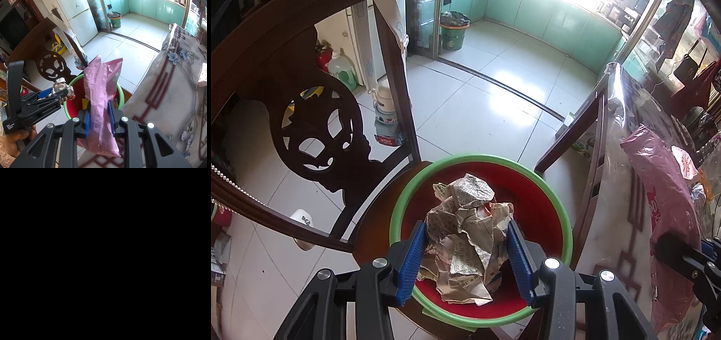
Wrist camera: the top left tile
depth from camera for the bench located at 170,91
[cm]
Roughly 19 cm from the viewpoint.
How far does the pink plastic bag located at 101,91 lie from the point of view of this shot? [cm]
11 cm or so.
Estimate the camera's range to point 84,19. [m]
Looks like 1.12 m.
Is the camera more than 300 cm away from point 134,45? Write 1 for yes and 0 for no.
0
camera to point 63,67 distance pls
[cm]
Estimated at 47 cm.
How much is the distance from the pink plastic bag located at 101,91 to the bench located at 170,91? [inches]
About 8 in, straight-line.
